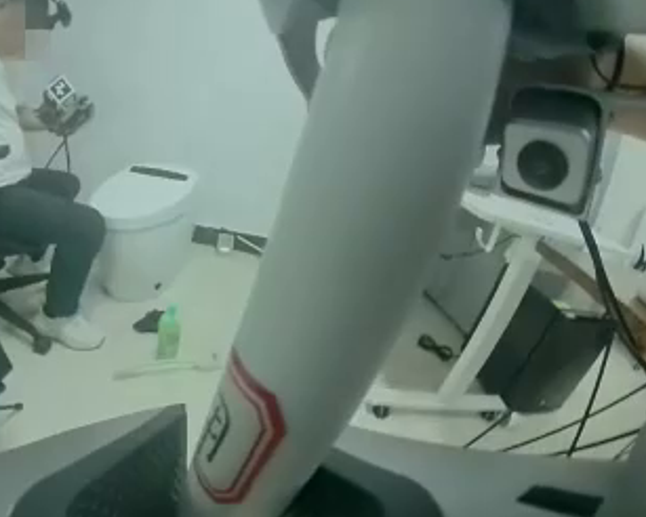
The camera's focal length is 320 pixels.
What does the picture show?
A white room with a large pale tube across the foreground, a seated person beside a white toilet, and a white wheeled stand with cables near it.
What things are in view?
In view are a pale tube with a red outline, a boxy camera, a toilet, a green bottle, a seated person, a wheeled stand, a dark box and some cables.
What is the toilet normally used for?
It is used for disposing of human waste.
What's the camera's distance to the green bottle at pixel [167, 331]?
93 cm.
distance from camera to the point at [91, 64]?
130 cm.
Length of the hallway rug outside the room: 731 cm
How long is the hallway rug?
The hallway rug is 731 cm long.
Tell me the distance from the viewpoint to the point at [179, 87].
146 cm.
